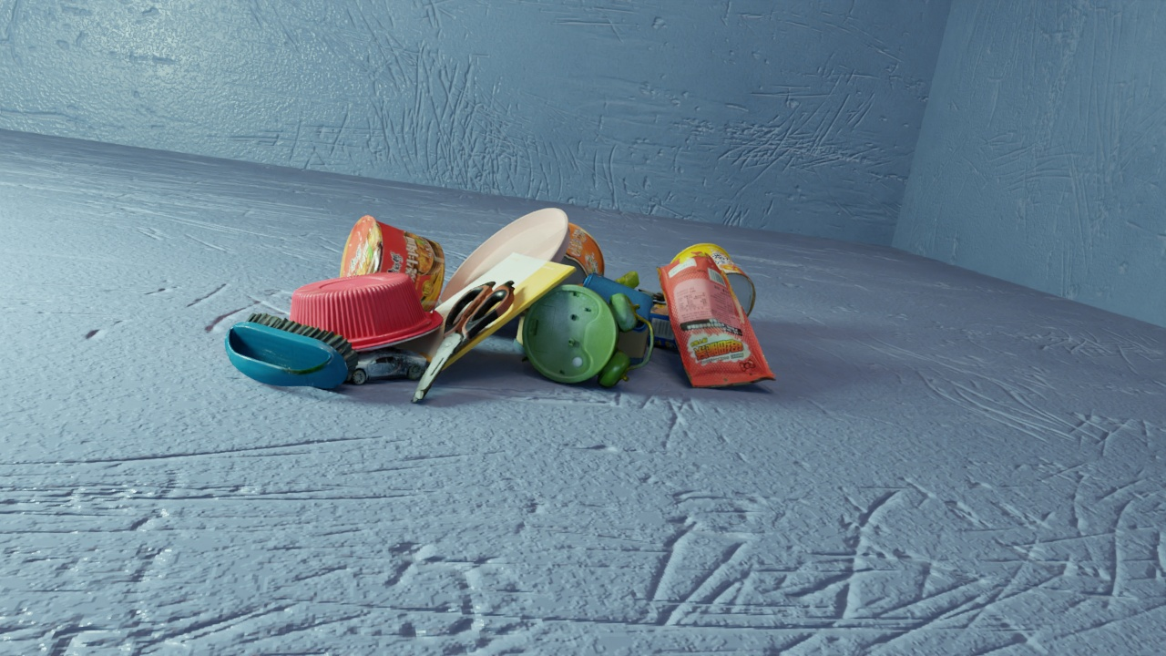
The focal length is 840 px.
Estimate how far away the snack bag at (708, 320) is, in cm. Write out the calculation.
Endpoints: (688, 257), (734, 386)
Actual size ≈ 18.6 cm
Size in pixels = √((734 - 688)² + (386 - 257)²) = 137 px
Distance from the camera = focal length · actual size / size in pixels = 840 · 18.6 / 137 = 114.0 cm
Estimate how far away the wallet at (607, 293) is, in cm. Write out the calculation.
Endpoints: (584, 280), (651, 308)
Actual size ≈ 9.6 cm
Size in pixels = √((651 - 584)² + (308 - 280)²) = 73 px
Distance from the camera = focal length · actual size / size in pixels = 840 · 9.6 / 73 = 110.5 cm
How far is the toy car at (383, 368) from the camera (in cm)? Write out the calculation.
Endpoints: (352, 371), (427, 364)
Actual size ≈ 8.2 cm
Size in pixels = √((427 - 352)² + (371 - 364)²) = 75 px
Distance from the camera = focal length · actual size / size in pixels = 840 · 8.2 / 75 = 91.8 cm
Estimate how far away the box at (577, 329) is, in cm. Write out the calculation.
Endpoints: (516, 336), (653, 336)
Actual size ≈ 18.3 cm
Size in pixels = 653 - 516 = 137 px
Distance from the camera = focal length · actual size / size in pixels = 840 · 18.3 / 137 = 112.2 cm
